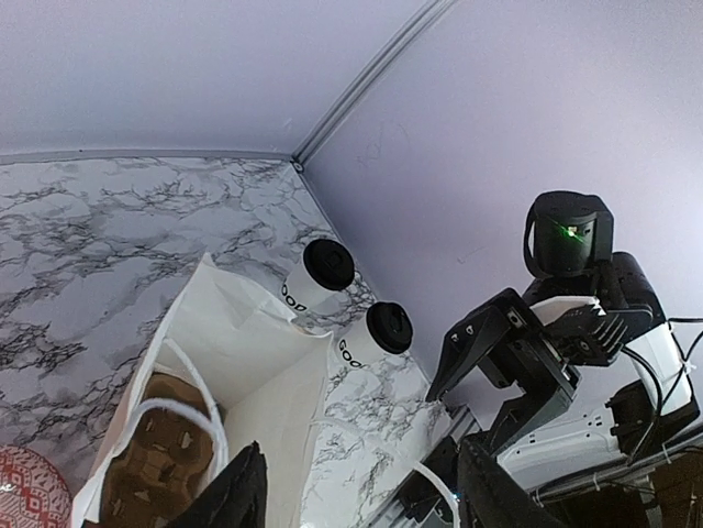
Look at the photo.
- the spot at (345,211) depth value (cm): 88.6
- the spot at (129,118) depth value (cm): 51.4
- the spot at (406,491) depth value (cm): 54.3
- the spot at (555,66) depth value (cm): 55.4
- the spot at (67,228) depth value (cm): 41.1
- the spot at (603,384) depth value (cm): 60.5
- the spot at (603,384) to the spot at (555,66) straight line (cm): 62.0
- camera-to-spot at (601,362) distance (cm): 19.0
